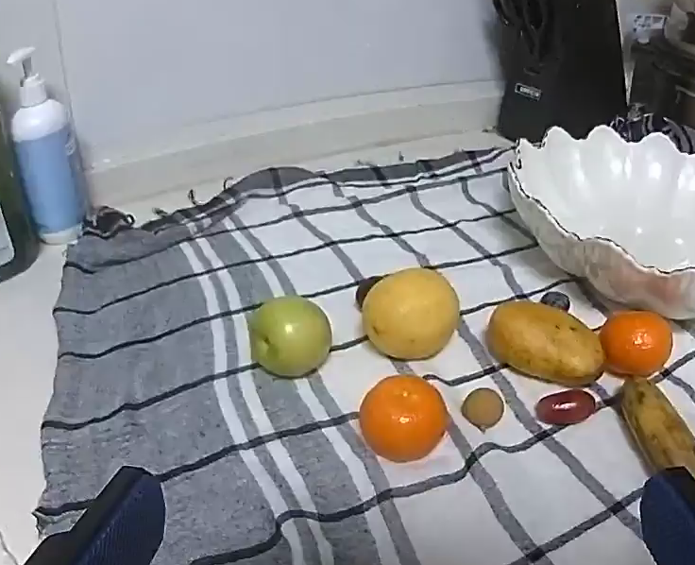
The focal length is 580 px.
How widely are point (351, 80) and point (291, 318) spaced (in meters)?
0.399

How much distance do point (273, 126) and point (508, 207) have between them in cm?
26.9

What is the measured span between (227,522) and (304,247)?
0.267 metres

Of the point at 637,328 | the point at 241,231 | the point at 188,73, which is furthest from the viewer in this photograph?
the point at 188,73

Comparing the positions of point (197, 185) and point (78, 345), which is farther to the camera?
point (197, 185)

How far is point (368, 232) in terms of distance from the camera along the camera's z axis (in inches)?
19.71

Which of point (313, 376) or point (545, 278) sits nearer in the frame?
point (313, 376)

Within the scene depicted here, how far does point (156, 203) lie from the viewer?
1.883 ft

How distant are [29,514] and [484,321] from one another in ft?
1.033

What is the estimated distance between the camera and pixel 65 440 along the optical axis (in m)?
0.306

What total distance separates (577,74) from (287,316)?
19.22 inches

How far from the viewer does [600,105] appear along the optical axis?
65.4 cm

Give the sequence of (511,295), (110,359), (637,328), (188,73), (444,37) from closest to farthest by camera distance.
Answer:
(637,328), (110,359), (511,295), (188,73), (444,37)

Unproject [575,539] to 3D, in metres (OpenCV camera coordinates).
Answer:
(0.108, 0.124, 0.245)

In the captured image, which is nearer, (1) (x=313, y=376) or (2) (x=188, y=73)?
(1) (x=313, y=376)

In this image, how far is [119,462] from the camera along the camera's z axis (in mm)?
297

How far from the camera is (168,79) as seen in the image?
556 mm

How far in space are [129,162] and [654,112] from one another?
67.8 centimetres

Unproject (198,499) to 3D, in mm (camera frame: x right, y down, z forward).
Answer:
(-78, 110, 278)

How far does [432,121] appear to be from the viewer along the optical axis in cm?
69.6

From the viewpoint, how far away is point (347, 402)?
13.13 inches

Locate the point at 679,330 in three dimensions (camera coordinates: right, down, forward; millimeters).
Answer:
(239, 33, 372)

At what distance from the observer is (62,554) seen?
0.075 m
